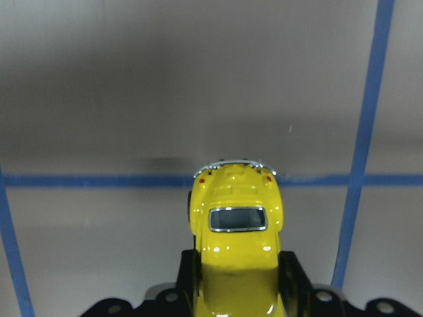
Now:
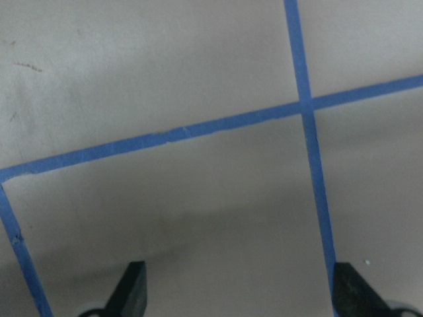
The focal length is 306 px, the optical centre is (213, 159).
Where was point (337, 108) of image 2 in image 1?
out of view
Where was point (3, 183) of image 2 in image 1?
out of view
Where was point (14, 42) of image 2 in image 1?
out of view
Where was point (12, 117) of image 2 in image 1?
out of view
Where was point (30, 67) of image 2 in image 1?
out of view
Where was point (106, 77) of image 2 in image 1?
out of view
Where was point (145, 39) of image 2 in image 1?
out of view
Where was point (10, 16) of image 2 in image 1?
out of view
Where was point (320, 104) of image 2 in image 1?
out of view
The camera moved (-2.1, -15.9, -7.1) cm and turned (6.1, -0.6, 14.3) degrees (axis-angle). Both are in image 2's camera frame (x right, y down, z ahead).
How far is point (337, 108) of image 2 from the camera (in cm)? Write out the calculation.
Same point in image 1: out of view, so can't triangulate
Depth ≈ 24.1 cm
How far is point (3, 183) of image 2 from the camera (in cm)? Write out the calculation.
Same point in image 1: out of view, so can't triangulate
Depth ≈ 22.7 cm
